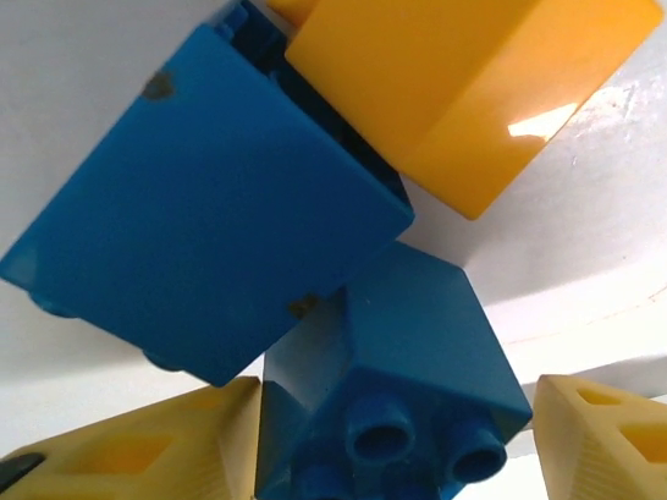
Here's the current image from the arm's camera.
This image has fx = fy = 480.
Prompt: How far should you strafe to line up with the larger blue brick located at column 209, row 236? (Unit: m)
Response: left: 0.022 m

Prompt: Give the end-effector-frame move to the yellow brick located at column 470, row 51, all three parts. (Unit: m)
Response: right: 0.007 m / up: 0.066 m / back: 0.016 m

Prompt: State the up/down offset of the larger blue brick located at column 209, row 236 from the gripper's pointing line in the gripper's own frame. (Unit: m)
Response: up: 0.047 m

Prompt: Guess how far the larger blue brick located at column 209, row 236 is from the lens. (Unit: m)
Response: 0.055 m

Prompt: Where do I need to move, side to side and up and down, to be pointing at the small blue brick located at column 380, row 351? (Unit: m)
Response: left: 0.003 m / up: 0.029 m

